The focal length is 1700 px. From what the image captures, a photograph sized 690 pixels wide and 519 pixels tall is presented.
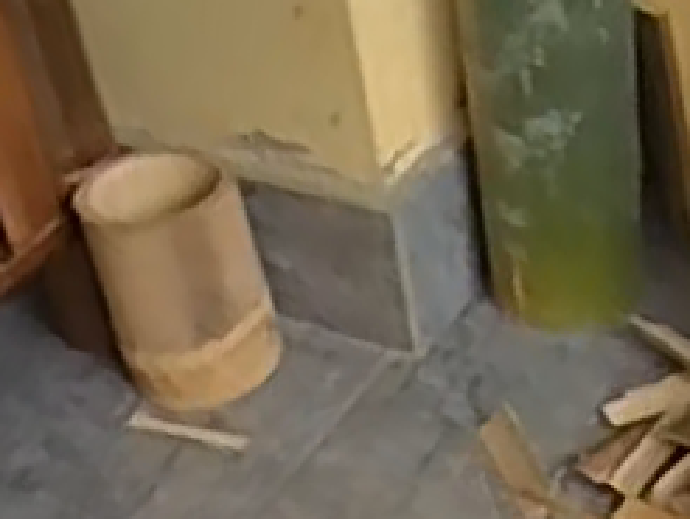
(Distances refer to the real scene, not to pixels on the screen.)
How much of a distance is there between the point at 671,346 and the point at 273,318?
0.750 ft

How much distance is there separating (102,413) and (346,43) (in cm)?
25.9

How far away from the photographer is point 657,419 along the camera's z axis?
2.907 feet

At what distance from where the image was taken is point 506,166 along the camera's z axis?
3.026ft

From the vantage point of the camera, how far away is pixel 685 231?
1.015 metres

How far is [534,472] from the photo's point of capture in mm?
874

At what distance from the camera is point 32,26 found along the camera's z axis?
0.913 meters

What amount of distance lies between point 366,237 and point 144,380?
14.7cm

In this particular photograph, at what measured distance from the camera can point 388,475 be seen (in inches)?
35.33

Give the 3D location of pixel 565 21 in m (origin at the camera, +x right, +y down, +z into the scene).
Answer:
(0.112, -0.122, 0.861)

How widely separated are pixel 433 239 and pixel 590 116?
12.3cm

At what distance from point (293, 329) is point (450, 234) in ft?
0.366

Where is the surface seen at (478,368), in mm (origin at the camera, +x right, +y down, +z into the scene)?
(75, 62, 960)

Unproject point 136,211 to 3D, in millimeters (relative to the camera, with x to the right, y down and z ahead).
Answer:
(-114, -26, 944)

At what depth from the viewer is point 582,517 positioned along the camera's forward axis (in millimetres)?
845

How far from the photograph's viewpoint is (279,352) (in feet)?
3.246

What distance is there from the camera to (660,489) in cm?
83.7

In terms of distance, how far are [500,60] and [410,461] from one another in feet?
0.711
